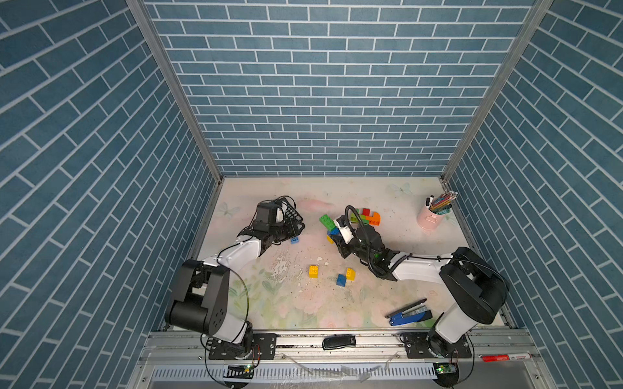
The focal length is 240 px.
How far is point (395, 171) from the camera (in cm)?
125.9
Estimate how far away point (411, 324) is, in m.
0.799
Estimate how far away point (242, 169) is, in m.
1.241
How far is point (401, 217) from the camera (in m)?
1.085
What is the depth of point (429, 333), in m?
0.685
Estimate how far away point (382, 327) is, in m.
0.801
